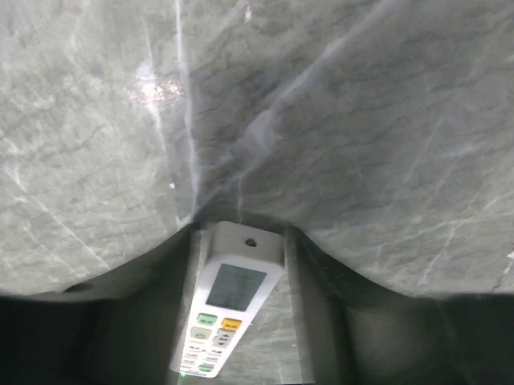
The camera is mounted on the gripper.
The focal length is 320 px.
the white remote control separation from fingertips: 1.9 cm
